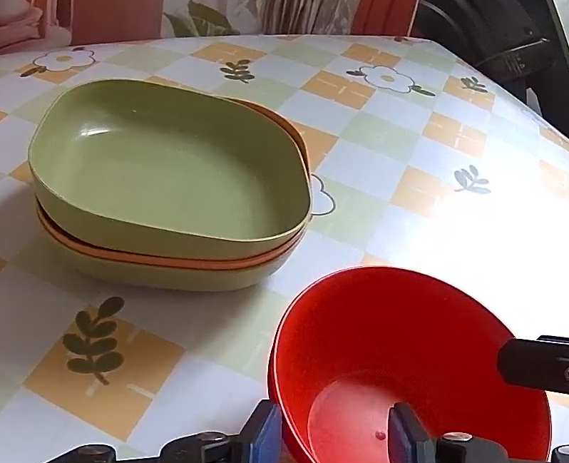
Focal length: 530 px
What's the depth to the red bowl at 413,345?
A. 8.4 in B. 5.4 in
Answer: A. 8.4 in
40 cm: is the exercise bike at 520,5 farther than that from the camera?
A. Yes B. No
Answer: A. Yes
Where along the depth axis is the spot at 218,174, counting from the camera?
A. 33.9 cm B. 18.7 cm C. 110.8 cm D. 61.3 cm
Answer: A. 33.9 cm
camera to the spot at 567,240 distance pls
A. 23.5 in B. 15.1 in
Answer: B. 15.1 in
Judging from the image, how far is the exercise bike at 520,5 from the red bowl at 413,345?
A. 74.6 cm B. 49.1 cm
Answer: A. 74.6 cm
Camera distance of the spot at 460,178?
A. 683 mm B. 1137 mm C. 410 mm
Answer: C. 410 mm
